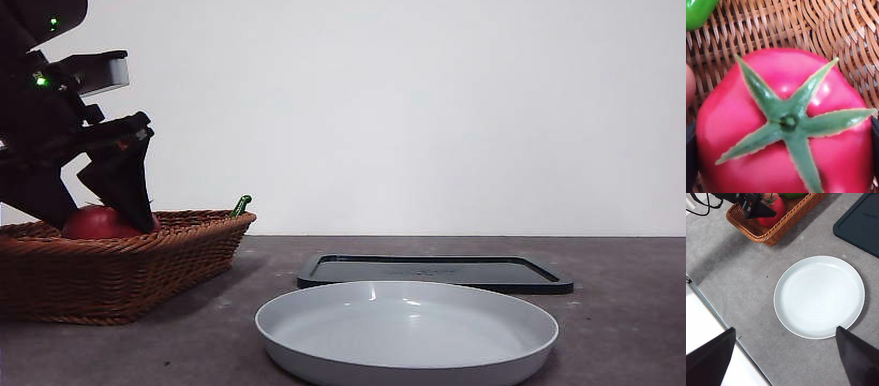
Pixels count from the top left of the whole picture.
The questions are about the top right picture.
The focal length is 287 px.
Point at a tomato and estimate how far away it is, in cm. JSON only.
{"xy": [788, 160], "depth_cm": 10.3}
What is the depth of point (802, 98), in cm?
10.8
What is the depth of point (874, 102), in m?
0.152
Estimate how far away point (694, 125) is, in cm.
11.5
